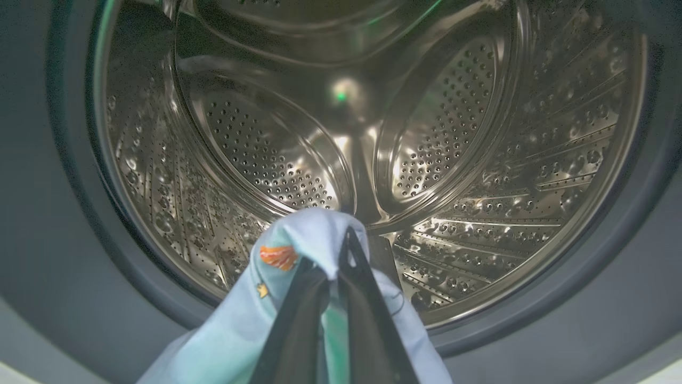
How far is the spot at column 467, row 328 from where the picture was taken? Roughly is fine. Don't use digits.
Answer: Nine inches
